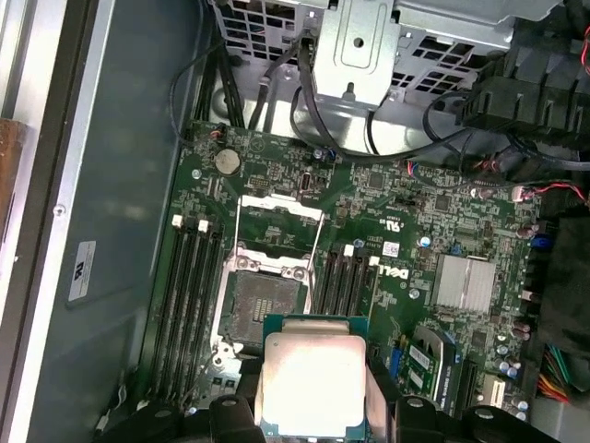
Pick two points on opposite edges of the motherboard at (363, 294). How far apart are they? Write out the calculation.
Physical size ~ 30.2 cm
Endpoints: (159, 257), (518, 323)
Apparent size = sqrt((518 - 159)**2 + (323 - 257)**2) = 365 px
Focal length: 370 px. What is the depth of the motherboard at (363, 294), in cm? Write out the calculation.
Depth = focal length * physical size / apparent size = 370 * 30.2 / 365 = 30.6 cm
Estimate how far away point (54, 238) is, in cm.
14.8
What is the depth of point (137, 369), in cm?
29.5
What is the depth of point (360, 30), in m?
0.22
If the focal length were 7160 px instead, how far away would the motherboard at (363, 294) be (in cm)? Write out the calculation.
Depth = focal length * physical size / apparent size = 7160 * 30.2 / 365 = 592.4 cm
